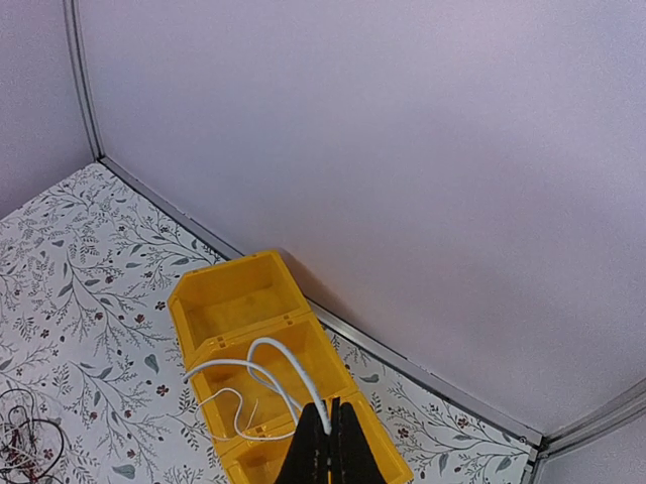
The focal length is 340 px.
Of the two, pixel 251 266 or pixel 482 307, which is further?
pixel 251 266

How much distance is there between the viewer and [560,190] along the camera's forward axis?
9.75 inches

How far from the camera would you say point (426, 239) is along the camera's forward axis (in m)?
0.363

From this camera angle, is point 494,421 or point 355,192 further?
point 494,421

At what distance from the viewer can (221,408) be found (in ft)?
1.289

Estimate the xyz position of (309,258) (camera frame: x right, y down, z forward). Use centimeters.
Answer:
(-2.2, 2.8, 50.1)

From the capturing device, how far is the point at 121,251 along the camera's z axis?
55.4 centimetres

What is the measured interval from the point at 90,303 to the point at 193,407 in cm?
25.5

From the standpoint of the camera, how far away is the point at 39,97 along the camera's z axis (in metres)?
0.566

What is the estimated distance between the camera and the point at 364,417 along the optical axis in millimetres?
346

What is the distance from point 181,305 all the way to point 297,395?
0.668ft

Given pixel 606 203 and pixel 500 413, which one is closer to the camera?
pixel 606 203

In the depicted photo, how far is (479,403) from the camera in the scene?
452 millimetres

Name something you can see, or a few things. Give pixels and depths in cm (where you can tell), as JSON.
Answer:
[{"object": "bins", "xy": [232, 304], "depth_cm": 51.2}, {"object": "white cable", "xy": [289, 356]}]

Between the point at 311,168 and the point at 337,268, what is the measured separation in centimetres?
14.6

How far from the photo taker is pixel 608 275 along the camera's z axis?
252 millimetres

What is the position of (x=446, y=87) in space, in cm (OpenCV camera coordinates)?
(10.4, -13.0, 26.2)

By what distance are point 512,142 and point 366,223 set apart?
0.632 ft
